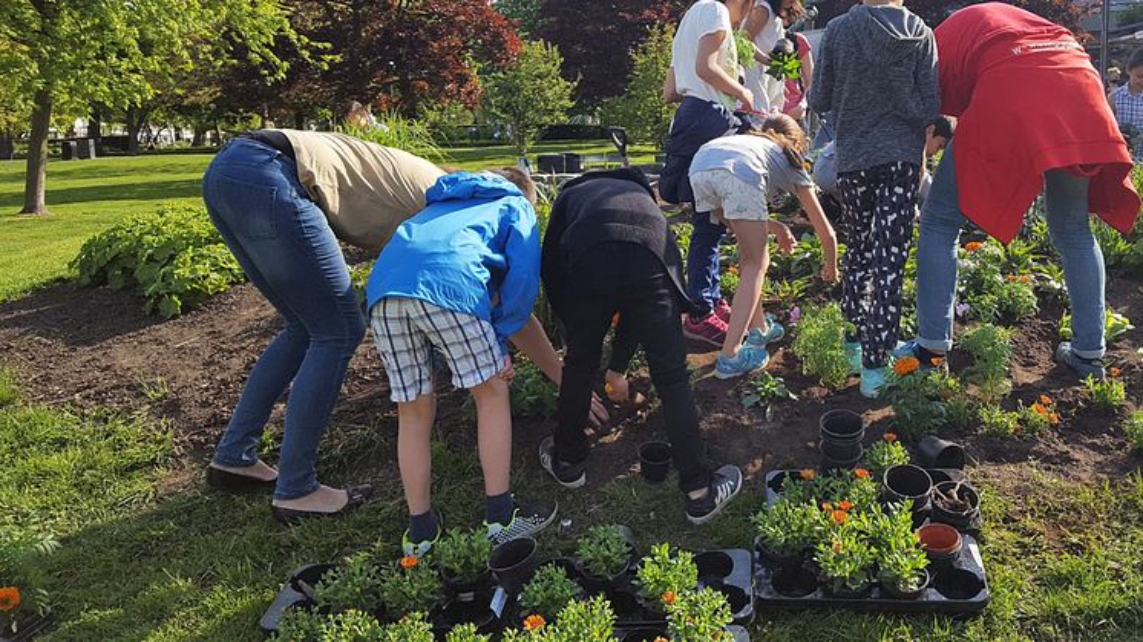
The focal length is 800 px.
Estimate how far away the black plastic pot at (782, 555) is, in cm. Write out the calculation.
Edge pixels: (753, 544), (806, 560)
Physical size ≈ 17.3 cm
Apparent size = √((806 - 753)² + (560 - 544)²) = 55 px
Distance from the camera = focal length × physical size / apparent size = 800 × 17.3 / 55 = 251.6 cm
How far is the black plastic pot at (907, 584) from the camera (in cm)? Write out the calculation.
Edge pixels: (881, 590), (931, 577)
Physical size ≈ 14.8 cm
Apparent size = √((931 - 881)² + (590 - 577)²) = 52 px
Distance from the camera = focal length × physical size / apparent size = 800 × 14.8 / 52 = 227.7 cm
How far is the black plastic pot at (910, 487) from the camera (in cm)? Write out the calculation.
Edge pixels: (881, 485), (932, 485)
Physical size ≈ 17.5 cm
Apparent size = 932 - 881 = 51 px
Distance from the camera = focal length × physical size / apparent size = 800 × 17.5 / 51 = 274.5 cm
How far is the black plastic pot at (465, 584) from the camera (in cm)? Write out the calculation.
Edge pixels: (444, 590), (492, 584)
Physical size ≈ 15.3 cm
Apparent size = √((492 - 444)² + (590 - 584)²) = 48 px
Distance from the camera = focal length × physical size / apparent size = 800 × 15.3 / 48 = 255.0 cm
